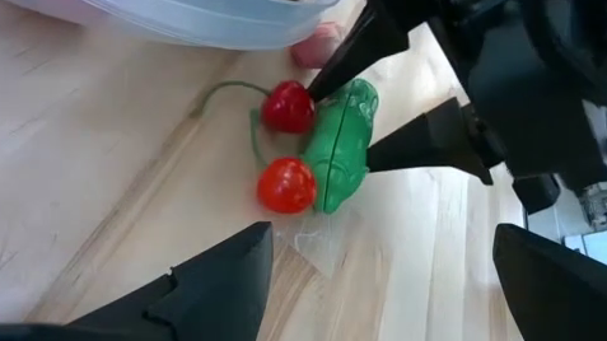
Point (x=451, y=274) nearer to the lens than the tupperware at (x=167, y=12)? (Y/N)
N.

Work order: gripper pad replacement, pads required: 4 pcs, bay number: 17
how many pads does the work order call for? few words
4 pcs

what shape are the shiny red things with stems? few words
round, like small balls

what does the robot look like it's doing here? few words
grasping a small green object

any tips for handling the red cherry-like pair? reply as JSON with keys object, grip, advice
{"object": "red cherry-like pair", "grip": "gentle pinch on one red ball", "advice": "keep the thin stems from snagging on nearby items"}

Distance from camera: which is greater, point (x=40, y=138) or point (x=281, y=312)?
Point (x=281, y=312) is the more distant one.

